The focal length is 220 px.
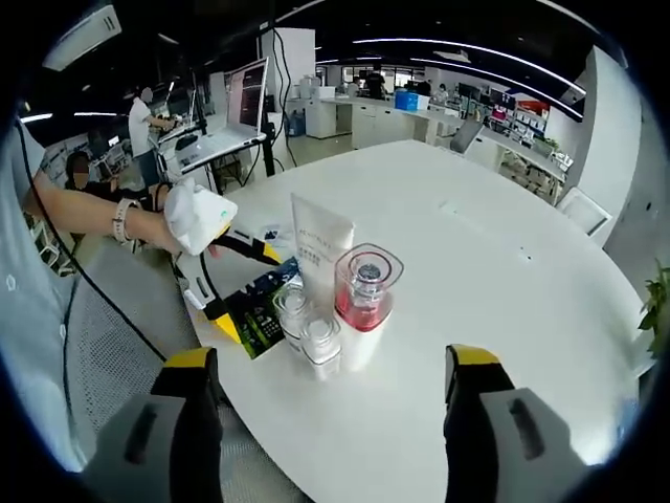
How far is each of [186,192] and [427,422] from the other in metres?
0.35

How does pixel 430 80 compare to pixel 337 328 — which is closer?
pixel 337 328

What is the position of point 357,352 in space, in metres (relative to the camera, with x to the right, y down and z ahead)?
(0.022, 0.092, 0.185)

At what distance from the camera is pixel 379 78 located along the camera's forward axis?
3.53 meters

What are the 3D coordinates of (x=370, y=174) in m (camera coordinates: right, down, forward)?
(0.112, -0.232, 0.631)

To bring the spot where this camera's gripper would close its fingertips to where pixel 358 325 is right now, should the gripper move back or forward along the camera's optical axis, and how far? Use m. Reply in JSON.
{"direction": "forward", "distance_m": 0.025}

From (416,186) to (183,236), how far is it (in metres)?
0.58

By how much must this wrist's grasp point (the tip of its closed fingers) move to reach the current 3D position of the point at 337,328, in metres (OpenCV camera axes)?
(-0.008, 0.001, 0.027)

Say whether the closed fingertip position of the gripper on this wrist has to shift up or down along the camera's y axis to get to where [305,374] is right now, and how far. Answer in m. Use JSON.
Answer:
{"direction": "down", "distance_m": 0.089}

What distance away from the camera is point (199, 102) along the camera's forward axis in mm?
1001

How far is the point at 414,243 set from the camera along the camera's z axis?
1.309 ft

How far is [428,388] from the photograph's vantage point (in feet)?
0.68

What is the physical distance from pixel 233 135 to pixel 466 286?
2.443ft

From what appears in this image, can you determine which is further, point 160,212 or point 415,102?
point 415,102

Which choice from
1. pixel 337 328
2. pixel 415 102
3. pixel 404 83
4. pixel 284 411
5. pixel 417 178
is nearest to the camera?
pixel 337 328

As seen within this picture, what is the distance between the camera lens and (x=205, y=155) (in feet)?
1.59

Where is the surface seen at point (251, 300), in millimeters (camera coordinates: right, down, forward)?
(-120, 72, 307)

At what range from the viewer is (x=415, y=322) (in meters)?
0.28

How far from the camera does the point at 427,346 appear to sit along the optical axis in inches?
9.84

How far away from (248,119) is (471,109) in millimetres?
5148

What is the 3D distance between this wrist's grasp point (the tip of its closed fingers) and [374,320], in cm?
3.0

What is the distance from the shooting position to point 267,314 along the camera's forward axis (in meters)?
0.29

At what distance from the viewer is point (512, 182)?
2.272 ft

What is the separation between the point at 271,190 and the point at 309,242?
1.467ft

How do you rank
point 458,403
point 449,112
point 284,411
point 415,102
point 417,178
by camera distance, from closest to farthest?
point 458,403, point 284,411, point 417,178, point 415,102, point 449,112

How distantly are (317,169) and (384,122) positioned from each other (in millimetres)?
2312
